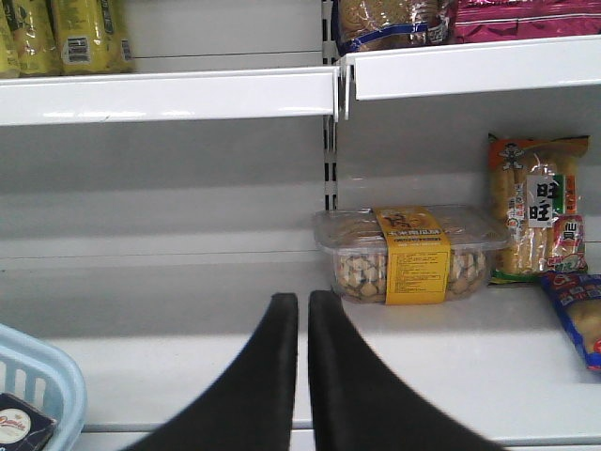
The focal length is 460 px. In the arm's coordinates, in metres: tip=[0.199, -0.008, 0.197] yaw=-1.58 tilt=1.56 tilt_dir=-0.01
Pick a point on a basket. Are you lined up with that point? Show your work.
Basket: pixel (43, 375)
Going straight down, the gripper lands at: (300, 327)
Error right in the picture ≈ -0.206 m
Error up in the picture ≈ 0.192 m (as if seen from straight overhead; perspective puts the point's pixel below the landing spot)
Picture right, in the arm's axes = (cos(yaw), sin(yaw)) = (cos(-1.58), sin(-1.58)) = (-0.009, -1.000)
Picture up, in the arm's axes = (-sin(yaw), cos(yaw)) = (1.000, -0.009)
Move = error right × picture right + error up × picture up = -0.206 × (-0.009, -1.000) + 0.192 × (1.000, -0.009) = (0.194, 0.204) m
Goal = tip + move = (0.199, -0.008) + (0.194, 0.204) = (0.393, 0.196) m
Distance to move = √(0.194² + 0.204²) = 0.282 m
Lined up (within 0.02 m)? 0.282 ≥ 0.02, so no
